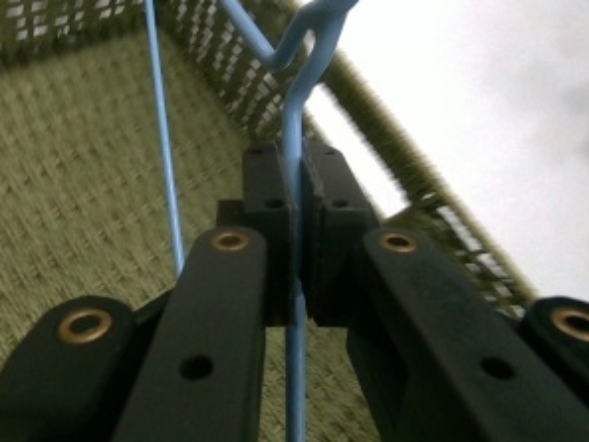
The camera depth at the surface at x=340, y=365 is 0.268 m.
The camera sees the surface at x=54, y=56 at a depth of 0.271 m.
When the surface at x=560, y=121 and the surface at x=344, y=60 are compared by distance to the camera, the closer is the surface at x=344, y=60.
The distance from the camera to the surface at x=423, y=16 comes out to 0.443 m.
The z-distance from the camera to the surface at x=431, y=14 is 0.449 m.
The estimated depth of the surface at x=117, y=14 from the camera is 0.294 m.
